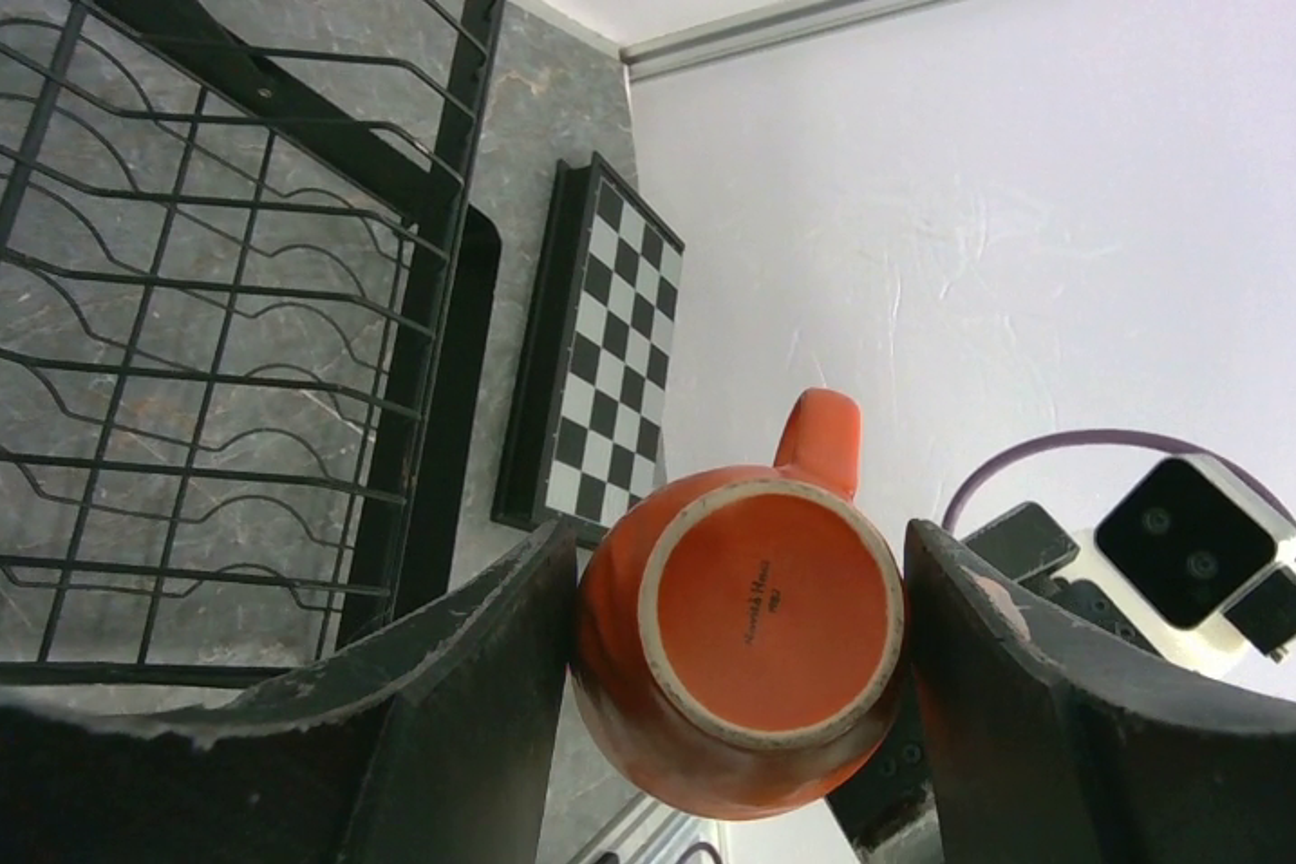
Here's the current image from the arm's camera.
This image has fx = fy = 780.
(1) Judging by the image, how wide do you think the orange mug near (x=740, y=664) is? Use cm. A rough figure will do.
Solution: 5
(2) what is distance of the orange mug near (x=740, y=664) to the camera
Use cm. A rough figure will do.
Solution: 11
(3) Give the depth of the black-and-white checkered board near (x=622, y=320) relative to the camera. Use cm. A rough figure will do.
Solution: 68
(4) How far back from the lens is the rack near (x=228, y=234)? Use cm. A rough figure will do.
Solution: 39
